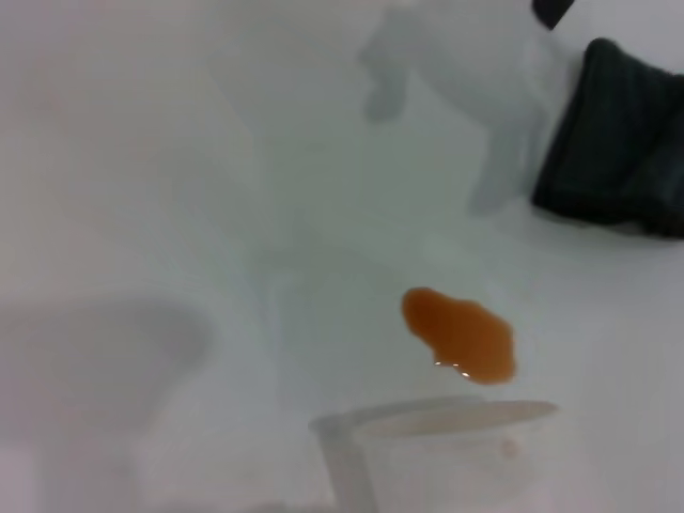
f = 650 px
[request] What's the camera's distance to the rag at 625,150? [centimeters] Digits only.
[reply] 30.1
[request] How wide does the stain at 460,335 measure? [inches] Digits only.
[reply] 1.2
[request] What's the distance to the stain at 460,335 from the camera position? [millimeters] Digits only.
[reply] 281
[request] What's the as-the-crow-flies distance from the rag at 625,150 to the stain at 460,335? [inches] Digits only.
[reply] 4.6
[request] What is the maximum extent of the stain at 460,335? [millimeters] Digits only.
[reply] 55
